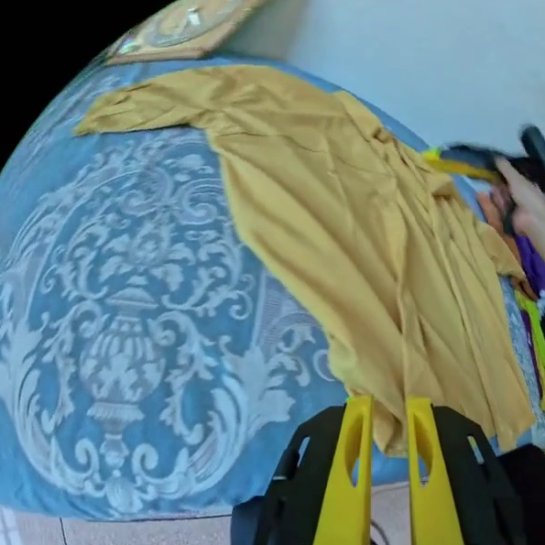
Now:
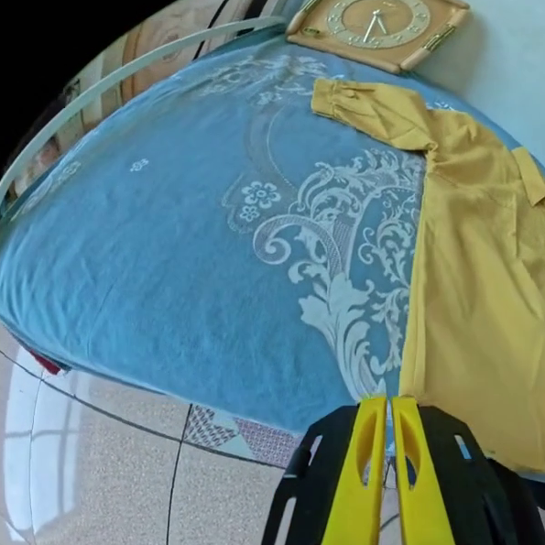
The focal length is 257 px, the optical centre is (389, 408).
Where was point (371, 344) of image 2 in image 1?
[43, 396]
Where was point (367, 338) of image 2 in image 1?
[40, 389]
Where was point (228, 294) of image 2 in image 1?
out of view
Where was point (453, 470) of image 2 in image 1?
on the gripper
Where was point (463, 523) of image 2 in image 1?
on the gripper
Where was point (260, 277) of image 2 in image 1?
out of view
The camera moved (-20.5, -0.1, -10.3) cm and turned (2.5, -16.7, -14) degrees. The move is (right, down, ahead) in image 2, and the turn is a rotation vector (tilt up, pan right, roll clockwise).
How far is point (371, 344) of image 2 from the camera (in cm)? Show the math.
Match in image 1: (43, 396)
Lens distortion: too large to triangulate
Depth ~ 25.3 cm
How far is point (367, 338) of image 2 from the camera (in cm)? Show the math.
Match in image 1: (40, 389)
Lens distortion: too large to triangulate
Depth ~ 25.3 cm
